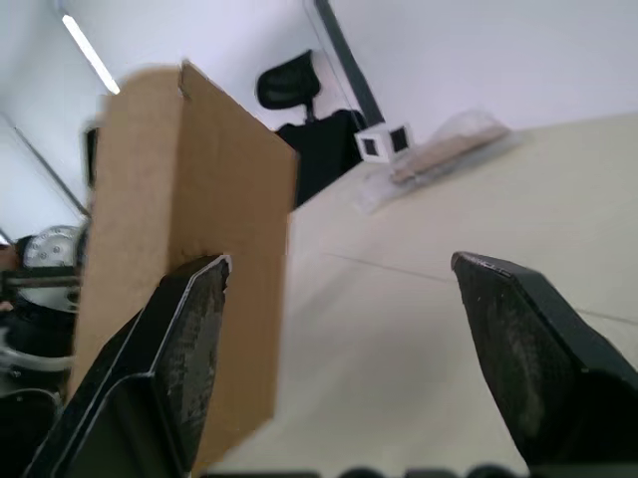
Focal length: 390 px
Between the surface at (165, 119) and the surface at (151, 328), the distance is 5.6 cm.
Between the surface at (349, 61) and the surface at (151, 328), the one that lies farther from the camera is the surface at (349, 61).
Relative to the camera, the surface at (243, 115) sits at a depth of 12.3 cm.
In terms of distance to the camera, between the surface at (163, 396) and the surface at (165, 119) the larger belongs to the surface at (165, 119).
